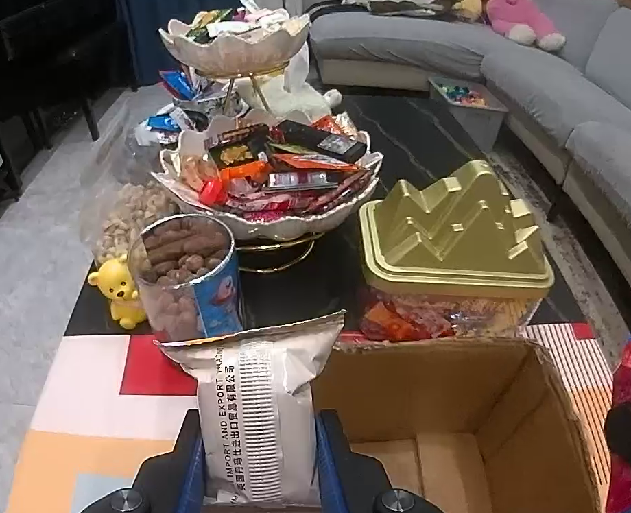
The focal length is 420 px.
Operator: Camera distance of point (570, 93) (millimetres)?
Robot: 1235 mm
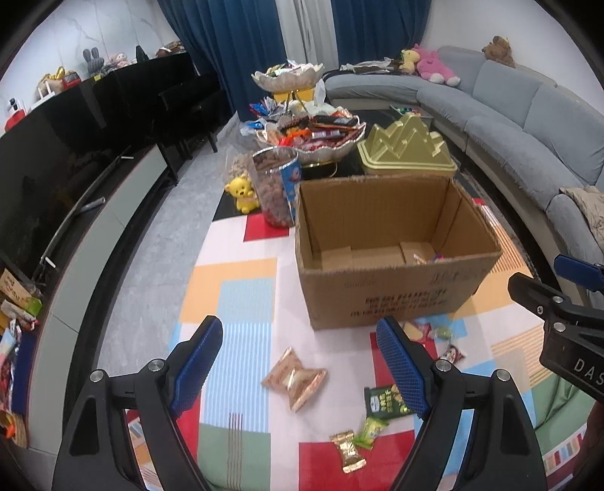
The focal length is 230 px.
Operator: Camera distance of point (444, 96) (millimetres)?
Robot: 1078 mm
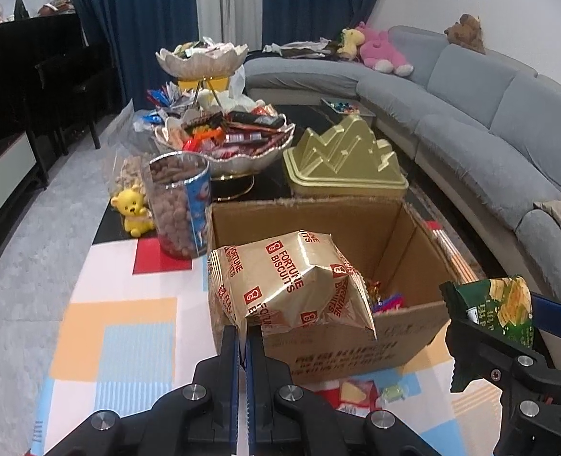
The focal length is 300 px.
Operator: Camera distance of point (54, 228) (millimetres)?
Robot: 1077 mm
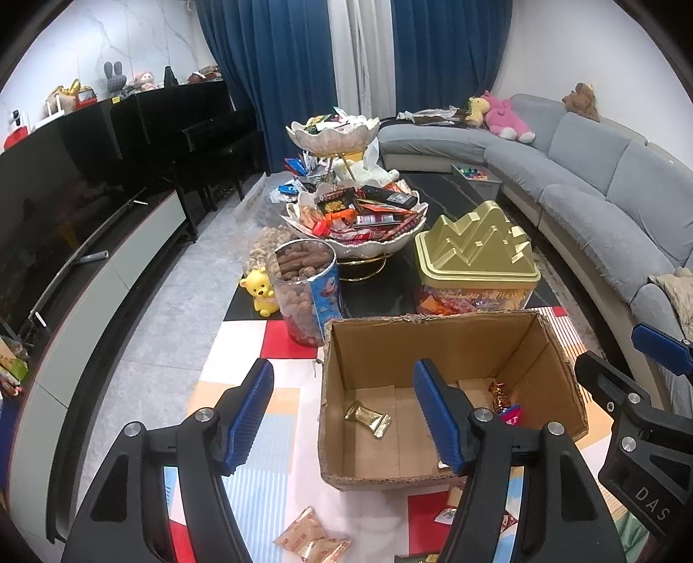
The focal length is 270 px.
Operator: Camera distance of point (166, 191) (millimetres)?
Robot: 1301 mm
